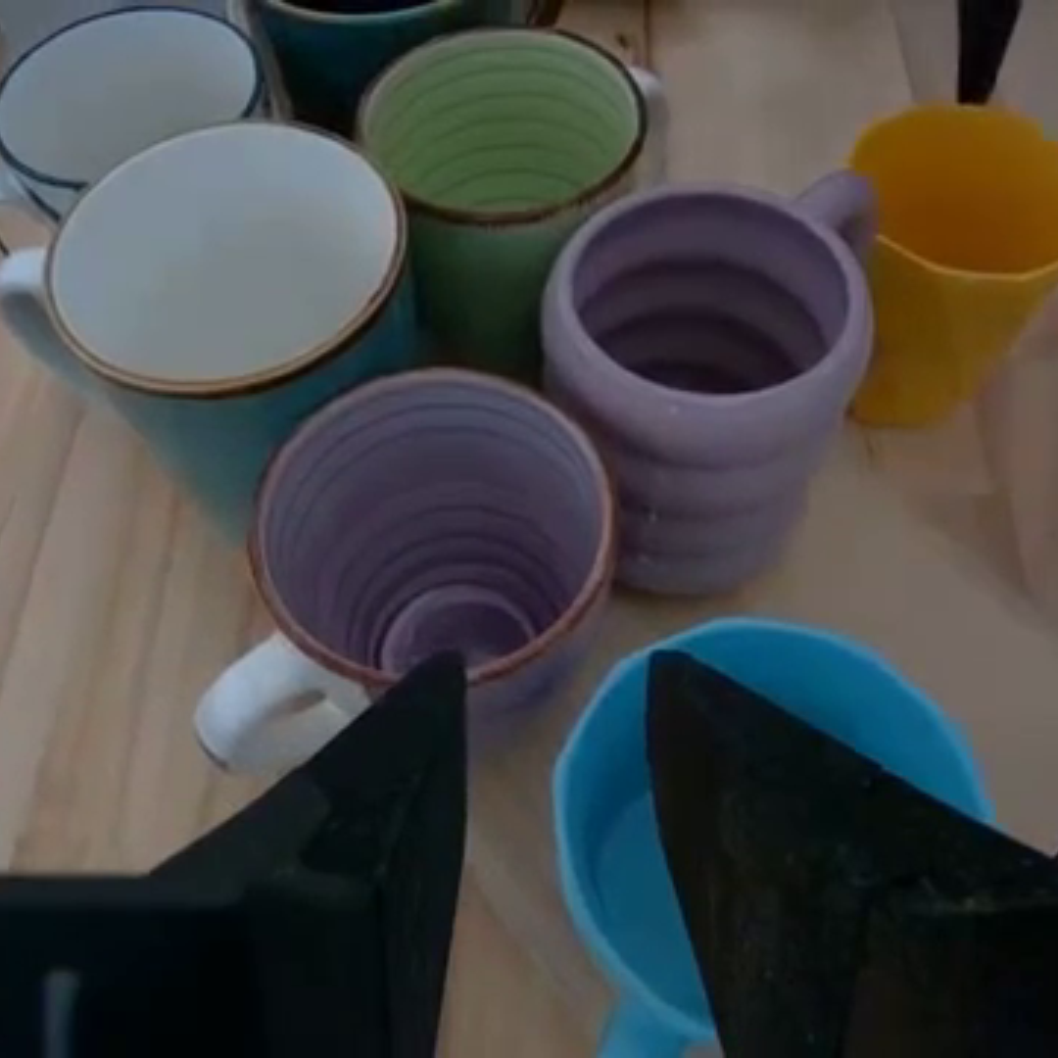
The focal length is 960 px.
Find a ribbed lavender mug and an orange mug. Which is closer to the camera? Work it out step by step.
Ribbed lavender mug: at (703, 292), depth: about 27.8 cm
Orange mug: at (985, 186), depth: about 36.5 cm
Depths: 27.8 < 36.5
Closer: ribbed lavender mug
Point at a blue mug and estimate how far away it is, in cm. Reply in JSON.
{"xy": [809, 671], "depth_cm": 21.2}
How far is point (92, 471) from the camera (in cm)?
40.2
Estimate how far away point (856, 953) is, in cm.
6.0
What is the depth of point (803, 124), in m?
0.49
